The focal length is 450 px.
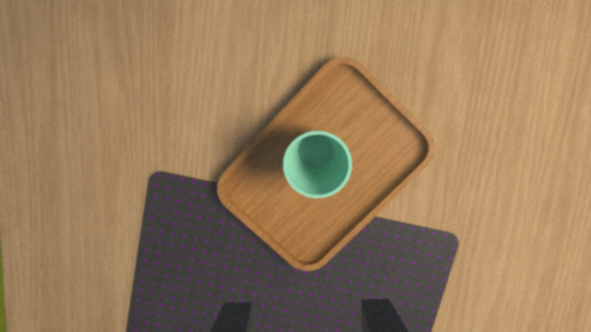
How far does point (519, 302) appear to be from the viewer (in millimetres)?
554

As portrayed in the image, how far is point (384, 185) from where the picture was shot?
51.9cm

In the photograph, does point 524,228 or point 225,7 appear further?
point 524,228

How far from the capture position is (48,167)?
52.8 centimetres

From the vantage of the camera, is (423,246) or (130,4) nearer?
(130,4)

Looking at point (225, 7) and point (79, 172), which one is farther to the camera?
point (79, 172)

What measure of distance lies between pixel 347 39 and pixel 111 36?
26.1cm

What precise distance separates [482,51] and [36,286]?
60.3 cm

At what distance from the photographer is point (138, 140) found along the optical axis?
0.52 m

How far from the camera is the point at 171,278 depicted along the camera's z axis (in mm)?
553

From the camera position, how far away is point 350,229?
528mm

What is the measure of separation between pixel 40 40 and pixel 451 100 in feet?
1.52

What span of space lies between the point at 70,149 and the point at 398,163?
0.38 meters

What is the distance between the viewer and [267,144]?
1.678ft

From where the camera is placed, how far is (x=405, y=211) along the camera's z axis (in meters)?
0.53

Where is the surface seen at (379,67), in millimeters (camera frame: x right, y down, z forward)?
(94, -109, 496)

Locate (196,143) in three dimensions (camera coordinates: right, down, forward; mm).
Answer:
(-115, -26, 518)
